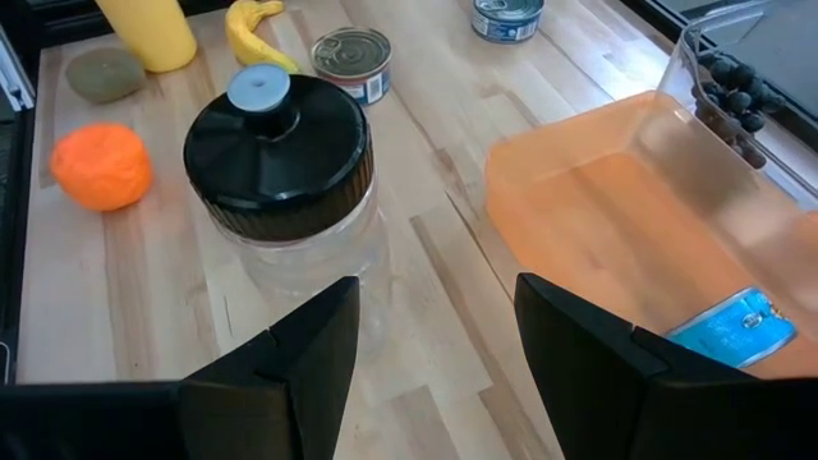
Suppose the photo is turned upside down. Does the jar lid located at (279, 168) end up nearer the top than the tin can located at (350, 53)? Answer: yes
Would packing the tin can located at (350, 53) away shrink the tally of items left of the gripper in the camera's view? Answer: yes
